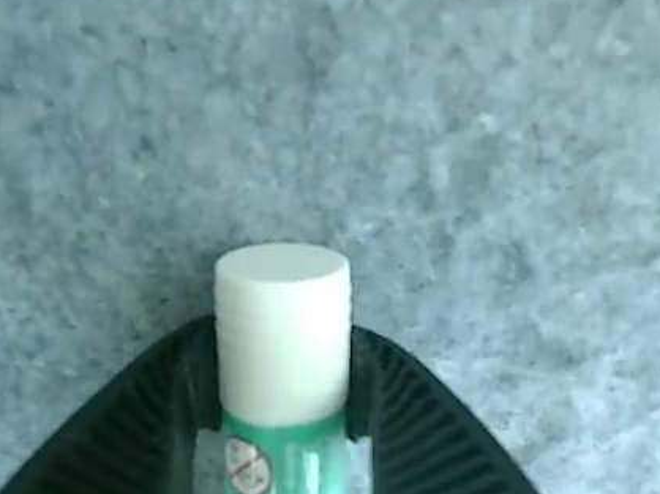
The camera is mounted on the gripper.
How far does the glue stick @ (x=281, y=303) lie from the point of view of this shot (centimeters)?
9.9 centimeters
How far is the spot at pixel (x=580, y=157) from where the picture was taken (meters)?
0.106 meters
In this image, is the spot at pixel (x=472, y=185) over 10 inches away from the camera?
nope
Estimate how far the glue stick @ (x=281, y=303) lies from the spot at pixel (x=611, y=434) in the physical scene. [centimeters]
6.8 centimeters
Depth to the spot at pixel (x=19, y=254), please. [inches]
4.5 inches
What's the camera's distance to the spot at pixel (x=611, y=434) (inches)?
5.1 inches
